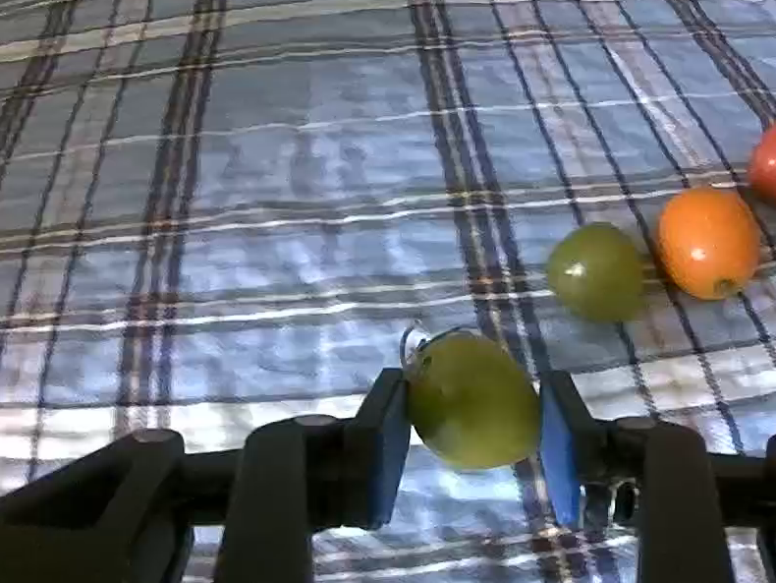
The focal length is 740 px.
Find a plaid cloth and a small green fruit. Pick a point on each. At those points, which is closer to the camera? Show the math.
Plaid cloth: pixel (169, 161), depth: about 25.8 cm
Small green fruit: pixel (474, 409), depth: about 14.5 cm
Compare the depths: 14.5 < 25.8
Answer: small green fruit
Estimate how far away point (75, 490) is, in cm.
7.7
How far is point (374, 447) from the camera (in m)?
0.10
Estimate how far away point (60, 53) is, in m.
0.32
